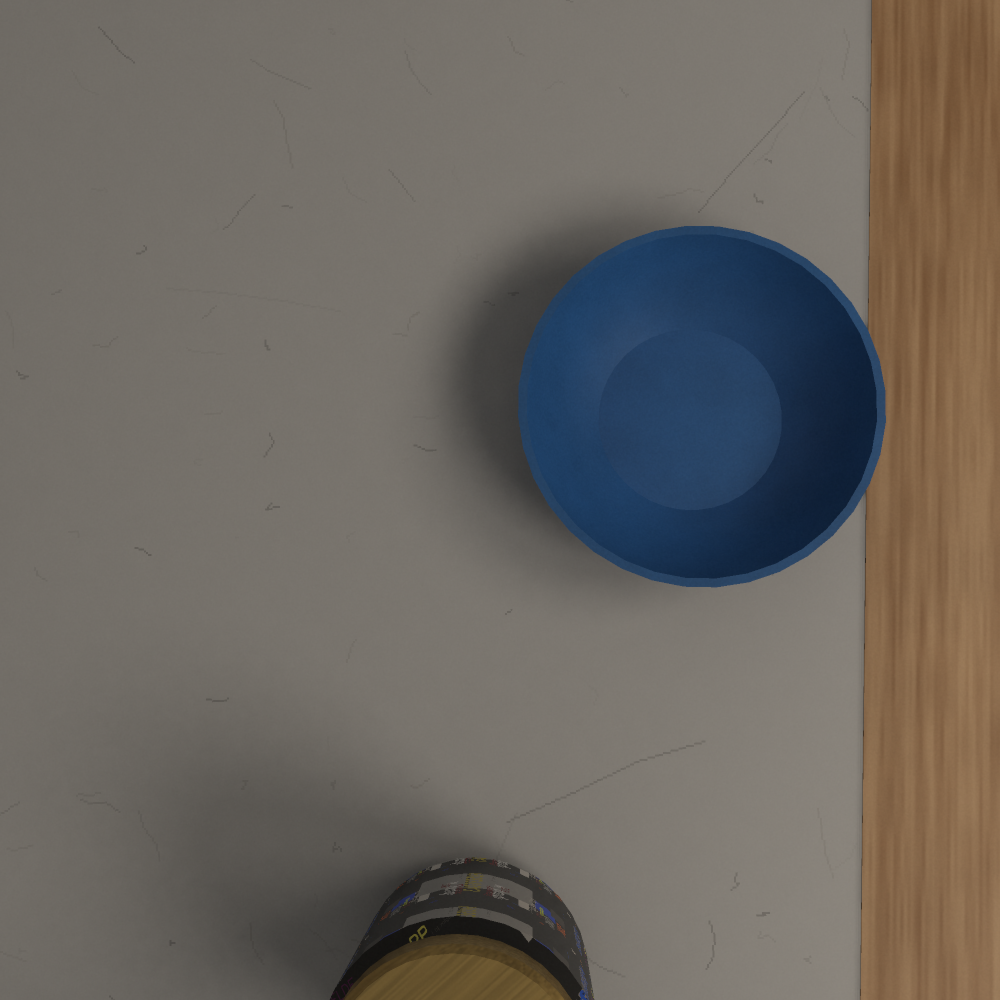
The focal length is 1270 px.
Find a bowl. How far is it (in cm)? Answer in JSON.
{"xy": [702, 406], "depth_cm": 46.1}
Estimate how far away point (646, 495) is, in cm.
45.8
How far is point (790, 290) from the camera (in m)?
0.444
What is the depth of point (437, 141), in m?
0.478
